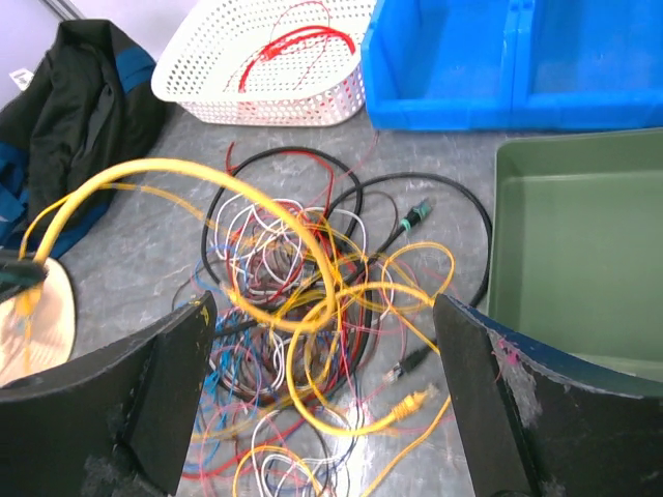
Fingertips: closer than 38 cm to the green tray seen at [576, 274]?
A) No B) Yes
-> B
